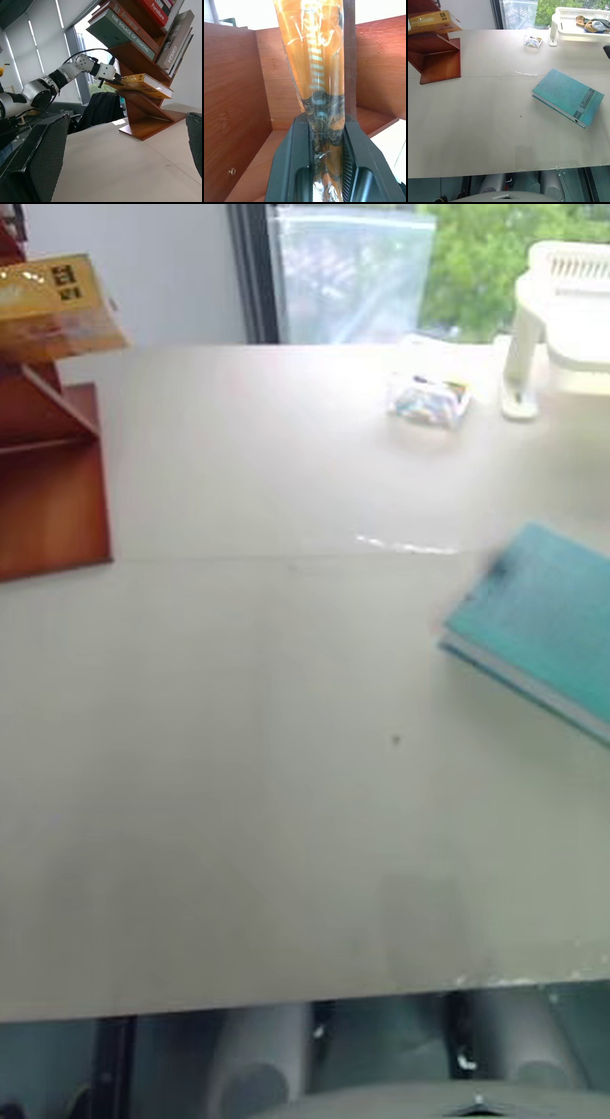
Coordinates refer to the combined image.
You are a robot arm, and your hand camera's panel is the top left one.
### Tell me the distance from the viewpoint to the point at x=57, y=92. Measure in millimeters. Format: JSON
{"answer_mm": 542}

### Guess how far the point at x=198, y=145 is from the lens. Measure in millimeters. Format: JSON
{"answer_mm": 83}

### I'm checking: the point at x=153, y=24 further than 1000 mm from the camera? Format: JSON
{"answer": false}

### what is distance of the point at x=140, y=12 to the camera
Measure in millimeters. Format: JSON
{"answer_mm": 525}

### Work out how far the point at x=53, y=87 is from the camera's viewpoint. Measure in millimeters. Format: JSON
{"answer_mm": 522}

